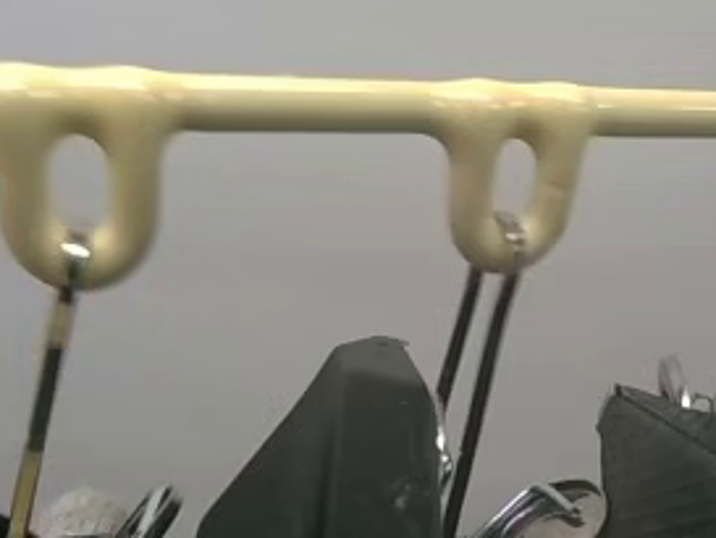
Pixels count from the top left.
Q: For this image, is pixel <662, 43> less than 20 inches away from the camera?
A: Nope
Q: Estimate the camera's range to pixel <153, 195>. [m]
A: Estimated at 0.120 metres.
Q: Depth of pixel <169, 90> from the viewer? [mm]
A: 114 millimetres or so.
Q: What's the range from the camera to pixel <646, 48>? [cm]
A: Depth: 70.4 centimetres.
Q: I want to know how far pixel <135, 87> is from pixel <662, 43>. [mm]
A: ~650 millimetres
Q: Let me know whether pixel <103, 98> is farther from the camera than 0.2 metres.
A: Nope
